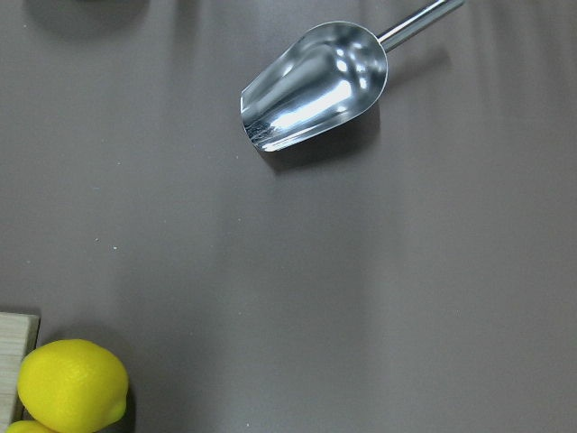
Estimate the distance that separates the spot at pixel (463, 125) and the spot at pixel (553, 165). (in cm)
A string stretched from the spot at pixel (463, 125) to the spot at pixel (553, 165) would measure 9.8cm.
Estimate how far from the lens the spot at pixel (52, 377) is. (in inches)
From where the picture was taken, the spot at pixel (52, 377) is about 12.3in away.
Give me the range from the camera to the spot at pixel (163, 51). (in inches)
Along the camera's viewing axis, the spot at pixel (163, 51) is 17.3in out.
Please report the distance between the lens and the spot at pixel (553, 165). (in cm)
Relative to the camera, the spot at pixel (553, 165) sits at a depth of 42.2cm.
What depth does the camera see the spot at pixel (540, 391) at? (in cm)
The estimated depth of the spot at pixel (540, 391) from the camera is 37.7cm.
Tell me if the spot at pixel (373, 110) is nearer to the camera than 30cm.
no
